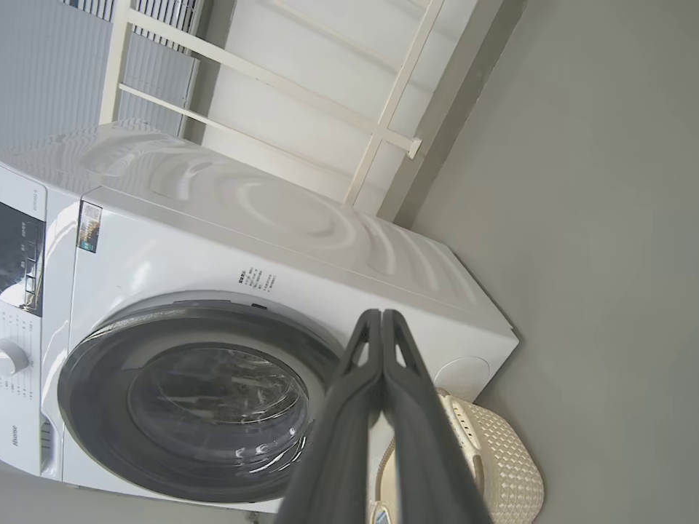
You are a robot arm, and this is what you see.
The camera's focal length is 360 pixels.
Looking at the spot at <687, 92> and the spot at <231, 479>, the one further back is the spot at <231, 479>.
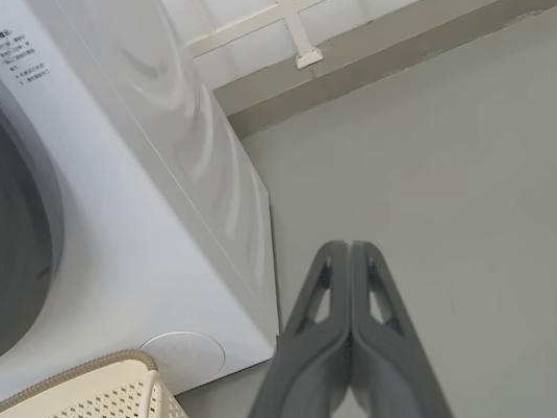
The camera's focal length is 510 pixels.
Looking at the spot at <295, 83> and the spot at <453, 376>, the one further back is the spot at <295, 83>.
